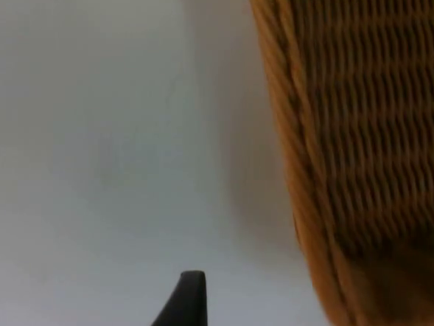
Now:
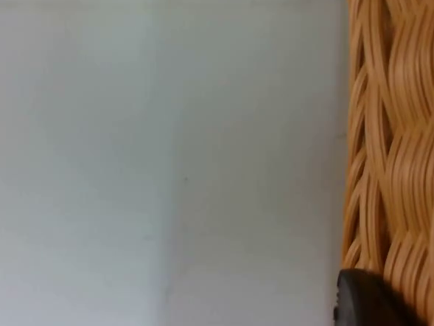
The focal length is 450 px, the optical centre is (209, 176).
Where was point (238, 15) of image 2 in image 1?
out of view
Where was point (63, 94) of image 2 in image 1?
out of view
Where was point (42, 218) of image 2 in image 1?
[86, 42]
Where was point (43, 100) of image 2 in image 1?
out of view
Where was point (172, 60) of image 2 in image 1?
out of view
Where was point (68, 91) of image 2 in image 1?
out of view
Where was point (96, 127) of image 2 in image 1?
out of view
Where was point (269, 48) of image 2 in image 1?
out of view
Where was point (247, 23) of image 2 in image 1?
out of view
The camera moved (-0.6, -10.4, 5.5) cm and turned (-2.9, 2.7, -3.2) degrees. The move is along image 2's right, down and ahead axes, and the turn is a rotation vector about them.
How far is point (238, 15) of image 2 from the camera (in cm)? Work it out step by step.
In image 1: out of view, so can't triangulate
Depth by eye ≈ 19.6 cm
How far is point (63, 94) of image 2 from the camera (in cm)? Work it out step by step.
In image 1: out of view, so can't triangulate
Depth by eye ≈ 18.0 cm
